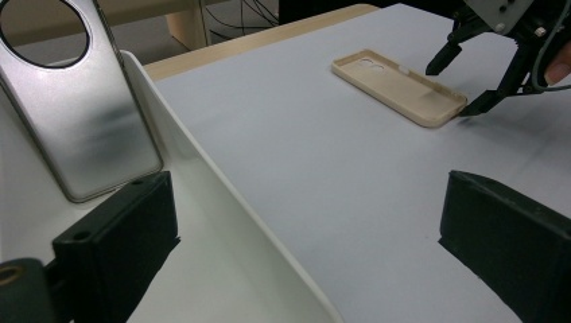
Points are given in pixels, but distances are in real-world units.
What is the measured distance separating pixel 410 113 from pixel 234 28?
206.7 centimetres

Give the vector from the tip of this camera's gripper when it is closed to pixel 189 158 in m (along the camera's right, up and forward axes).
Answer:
(-0.071, 0.010, 0.075)

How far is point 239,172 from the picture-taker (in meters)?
0.271

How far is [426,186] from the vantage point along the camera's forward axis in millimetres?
264

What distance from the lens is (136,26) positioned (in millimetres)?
2222

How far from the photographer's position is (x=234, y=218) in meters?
0.157

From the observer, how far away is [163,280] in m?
0.201

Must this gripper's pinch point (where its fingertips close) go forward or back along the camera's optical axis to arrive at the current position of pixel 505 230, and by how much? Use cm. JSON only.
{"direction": "back", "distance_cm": 4.4}

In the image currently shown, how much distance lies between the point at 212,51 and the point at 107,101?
295mm

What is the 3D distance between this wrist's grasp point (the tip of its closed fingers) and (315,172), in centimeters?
16.1

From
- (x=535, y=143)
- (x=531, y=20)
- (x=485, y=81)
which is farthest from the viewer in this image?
(x=485, y=81)

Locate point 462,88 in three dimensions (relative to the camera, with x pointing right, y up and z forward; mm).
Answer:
(235, 98, 384)

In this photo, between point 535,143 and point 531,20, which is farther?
point 535,143

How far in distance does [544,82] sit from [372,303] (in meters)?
0.260

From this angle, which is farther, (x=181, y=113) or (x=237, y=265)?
(x=181, y=113)

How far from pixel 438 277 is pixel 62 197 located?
0.300 meters

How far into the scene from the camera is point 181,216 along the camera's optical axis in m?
0.238

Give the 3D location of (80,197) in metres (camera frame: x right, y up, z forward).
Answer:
(-0.171, -0.029, 0.241)

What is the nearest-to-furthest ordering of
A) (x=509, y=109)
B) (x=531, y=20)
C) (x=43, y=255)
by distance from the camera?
(x=43, y=255)
(x=531, y=20)
(x=509, y=109)

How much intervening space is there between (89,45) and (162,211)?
210mm

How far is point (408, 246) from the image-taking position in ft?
0.724

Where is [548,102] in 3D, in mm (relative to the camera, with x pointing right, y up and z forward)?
(327, 73, 360)

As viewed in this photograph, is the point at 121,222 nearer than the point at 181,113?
Yes

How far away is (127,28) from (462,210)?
2641mm

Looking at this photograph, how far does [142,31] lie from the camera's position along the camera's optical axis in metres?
2.158

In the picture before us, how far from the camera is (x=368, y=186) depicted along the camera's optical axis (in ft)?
0.861

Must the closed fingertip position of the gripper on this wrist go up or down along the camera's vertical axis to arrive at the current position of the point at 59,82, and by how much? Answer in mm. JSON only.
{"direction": "up", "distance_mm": 67}
